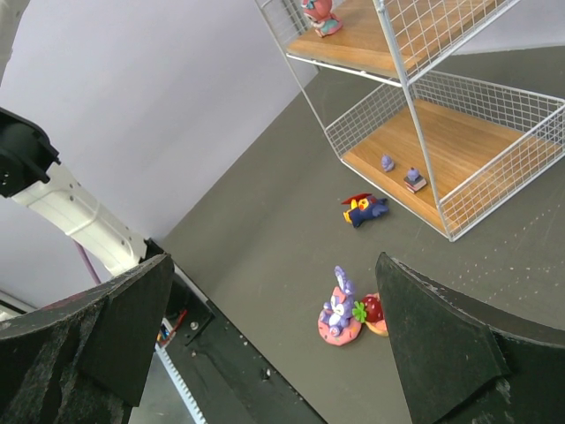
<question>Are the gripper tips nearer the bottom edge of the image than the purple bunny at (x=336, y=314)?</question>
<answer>no</answer>
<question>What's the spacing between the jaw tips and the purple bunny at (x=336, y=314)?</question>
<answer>12.9 inches</answer>
